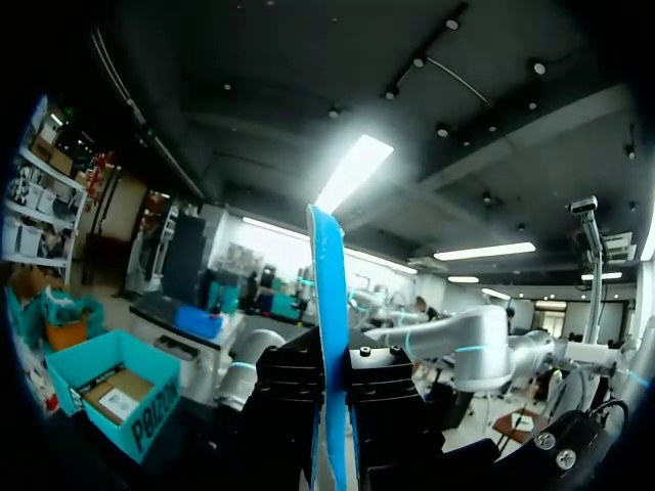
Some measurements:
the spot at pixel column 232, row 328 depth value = 1.6m
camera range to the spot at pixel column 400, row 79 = 1.4m
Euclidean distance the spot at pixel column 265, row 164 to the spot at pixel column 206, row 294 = 2.6m
